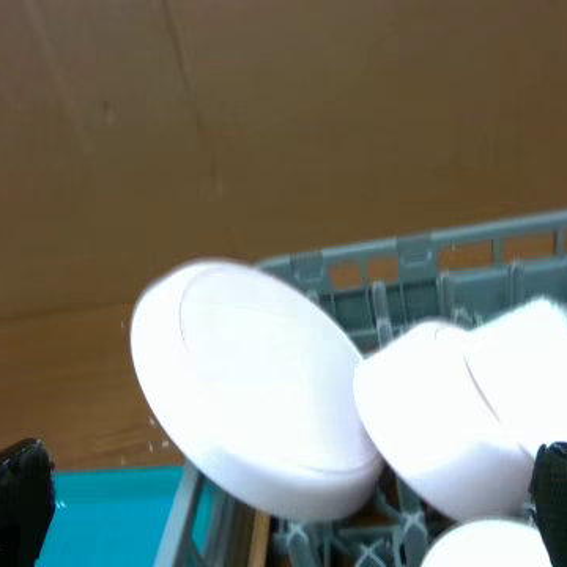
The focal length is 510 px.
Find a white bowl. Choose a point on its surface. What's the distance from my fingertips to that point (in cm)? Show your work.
Where the fingertips would meet: at (291, 469), depth ≈ 9.5 cm
White bowl: at (246, 359), depth ≈ 28.9 cm
Ahead = object depth − fingertip depth = 28.9 − 9.5 = 19.4 cm
Right of the fingertips ≈ -2.6 cm
Down from the fingertips ≈ 0.9 cm
Distance = √(ahead² + right² + down²) = √(19.4² + (-2.6)² + 0.9²) = 19.6 cm
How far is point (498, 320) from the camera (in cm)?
28.7
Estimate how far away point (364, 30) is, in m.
0.538
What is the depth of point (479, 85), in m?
0.559
